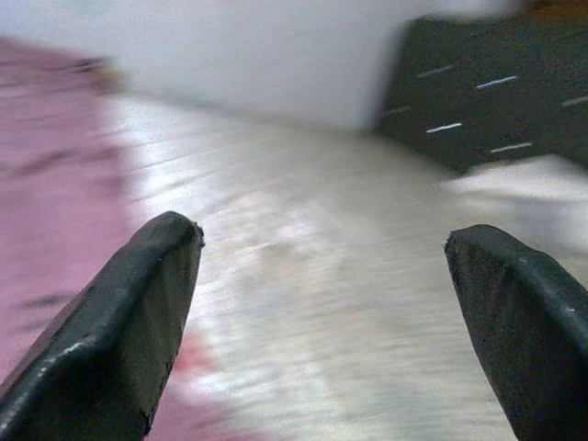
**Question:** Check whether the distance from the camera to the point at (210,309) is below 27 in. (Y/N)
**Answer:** Y.

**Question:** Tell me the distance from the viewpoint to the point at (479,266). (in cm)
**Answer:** 8.6

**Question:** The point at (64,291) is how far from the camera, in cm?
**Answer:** 32.5

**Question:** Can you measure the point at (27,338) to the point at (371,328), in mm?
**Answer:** 330

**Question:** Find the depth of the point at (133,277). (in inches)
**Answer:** 2.6

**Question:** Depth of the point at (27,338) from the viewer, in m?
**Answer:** 0.277

